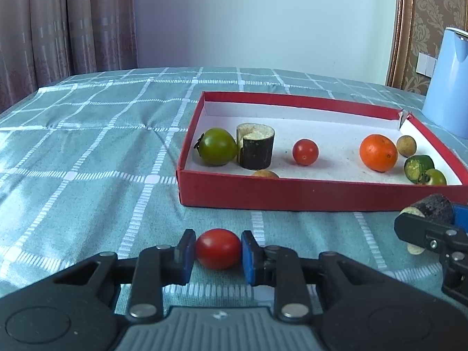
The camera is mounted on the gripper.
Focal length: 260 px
In the photo, is the red cherry tomato at column 218, row 247 right or left of the red tray at column 337, row 183? Answer: left
As the frame is displayed, does the red tray at column 337, row 183 sit down or up from the red cherry tomato at column 218, row 247? Answer: up
To put the green tomato at column 216, row 147 at the red cherry tomato at column 218, row 247, which way in the frame must it move? Answer with up or down. Answer: down
From the camera's view, to reach the green tomato at column 216, row 147, which way must the red tray at column 337, row 183 travel horizontally? Answer: left
Quick one: the green tomato at column 216, row 147 wider than 20 mm? Reply YES or NO. Answer: YES
Suppose the red cherry tomato at column 218, row 247 doesn't move. Would the green tomato at column 216, row 147 have to travel farther from the camera or closer to the camera to reach it? Answer: closer
